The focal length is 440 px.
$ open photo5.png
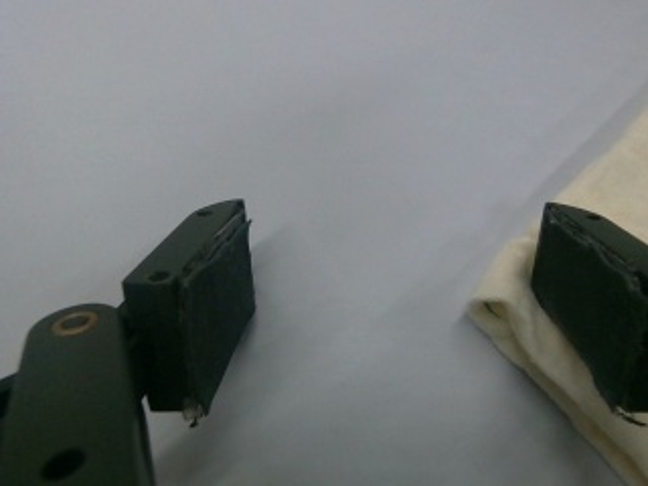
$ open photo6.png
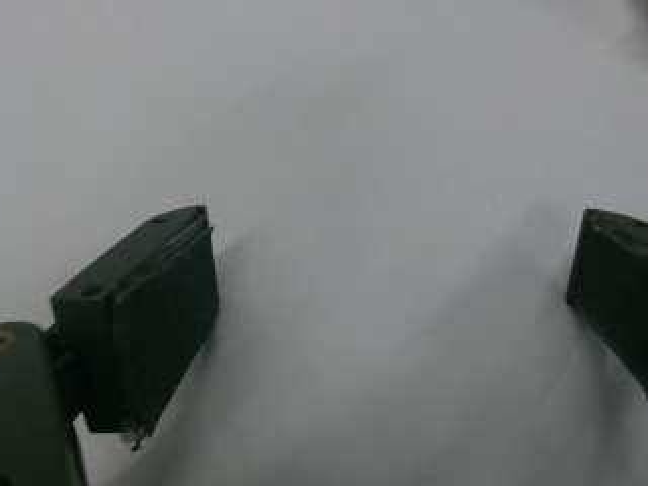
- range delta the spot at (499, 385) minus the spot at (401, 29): -4.5 centimeters.
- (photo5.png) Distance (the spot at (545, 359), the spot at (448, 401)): 2.3 centimeters.
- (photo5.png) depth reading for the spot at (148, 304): 7.0 centimeters.
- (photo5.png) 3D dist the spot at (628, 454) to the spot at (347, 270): 6.9 centimeters.
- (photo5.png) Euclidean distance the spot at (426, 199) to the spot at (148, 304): 7.5 centimeters.
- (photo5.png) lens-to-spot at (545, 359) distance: 8.8 centimeters.
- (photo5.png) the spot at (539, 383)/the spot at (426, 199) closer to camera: The spot at (539, 383).
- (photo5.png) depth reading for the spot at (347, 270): 10.7 centimeters.
